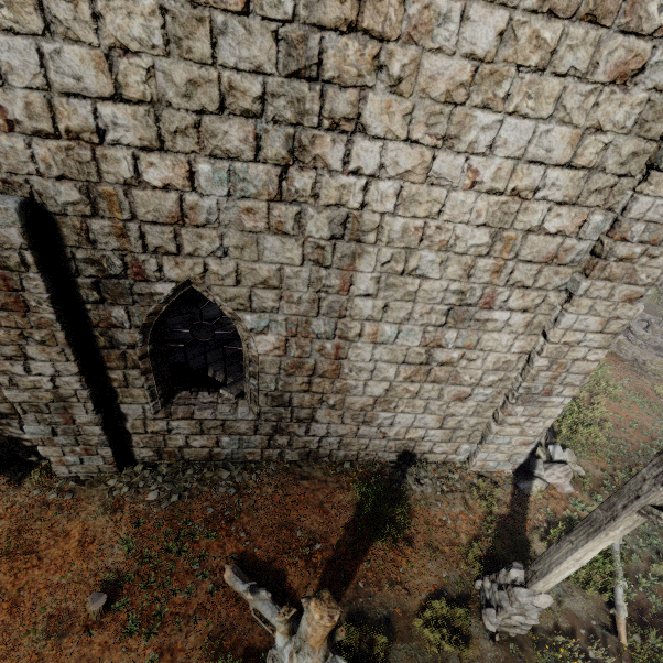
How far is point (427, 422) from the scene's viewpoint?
798cm

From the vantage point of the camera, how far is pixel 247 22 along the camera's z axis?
367cm

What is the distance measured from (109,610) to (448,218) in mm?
8370

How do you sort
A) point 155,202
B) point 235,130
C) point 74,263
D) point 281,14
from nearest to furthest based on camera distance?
point 281,14
point 235,130
point 155,202
point 74,263

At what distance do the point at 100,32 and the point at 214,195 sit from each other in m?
1.85

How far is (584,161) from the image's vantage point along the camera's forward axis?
4.70 m

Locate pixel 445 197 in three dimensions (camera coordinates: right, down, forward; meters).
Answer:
(1.62, -1.90, 4.94)

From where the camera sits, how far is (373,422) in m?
7.90

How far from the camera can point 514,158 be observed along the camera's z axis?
183 inches

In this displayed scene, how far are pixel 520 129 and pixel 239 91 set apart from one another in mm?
3499

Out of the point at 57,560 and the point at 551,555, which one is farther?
the point at 57,560

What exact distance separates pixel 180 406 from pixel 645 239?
8711mm

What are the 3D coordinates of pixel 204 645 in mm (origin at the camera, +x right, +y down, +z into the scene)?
(-2050, 5092, 5820)

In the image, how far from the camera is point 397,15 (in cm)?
369

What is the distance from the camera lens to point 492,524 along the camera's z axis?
7.59 meters

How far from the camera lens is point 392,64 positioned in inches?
156

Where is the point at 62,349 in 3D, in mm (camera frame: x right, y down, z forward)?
(-4285, 290, 5727)

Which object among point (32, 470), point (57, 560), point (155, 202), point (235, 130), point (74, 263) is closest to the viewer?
point (235, 130)

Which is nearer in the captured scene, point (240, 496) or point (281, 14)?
point (281, 14)

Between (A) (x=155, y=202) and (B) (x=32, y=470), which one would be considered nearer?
(A) (x=155, y=202)

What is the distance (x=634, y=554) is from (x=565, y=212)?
24.9 feet

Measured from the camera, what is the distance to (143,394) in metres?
6.97

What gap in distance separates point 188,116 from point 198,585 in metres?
7.49
